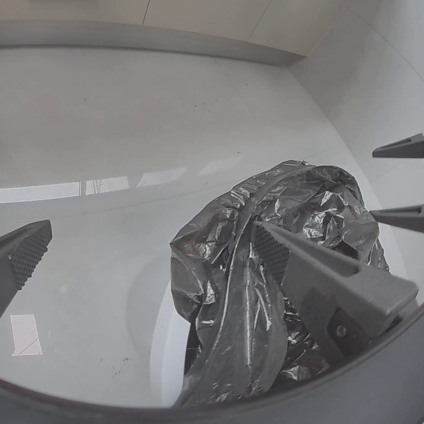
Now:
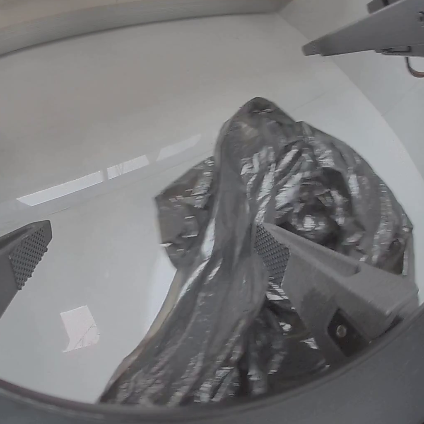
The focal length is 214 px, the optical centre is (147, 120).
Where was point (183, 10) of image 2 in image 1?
[200, 46]
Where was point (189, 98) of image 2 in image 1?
[192, 134]
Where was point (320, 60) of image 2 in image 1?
[320, 121]
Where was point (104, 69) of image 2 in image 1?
[114, 86]
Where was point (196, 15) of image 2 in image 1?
[211, 53]
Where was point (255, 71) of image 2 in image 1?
[257, 120]
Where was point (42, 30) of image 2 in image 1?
[62, 32]
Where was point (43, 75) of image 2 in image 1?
[53, 77]
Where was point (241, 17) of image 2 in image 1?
[252, 64]
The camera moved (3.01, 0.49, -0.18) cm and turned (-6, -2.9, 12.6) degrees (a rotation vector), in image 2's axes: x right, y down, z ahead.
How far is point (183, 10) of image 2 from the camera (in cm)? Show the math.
Match in image 1: (200, 46)
Lens distortion: too large to triangulate
Depth ≈ 67.5 cm
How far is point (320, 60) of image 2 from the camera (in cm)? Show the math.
Match in image 1: (320, 121)
Lens distortion: too large to triangulate
Depth ≈ 68.9 cm
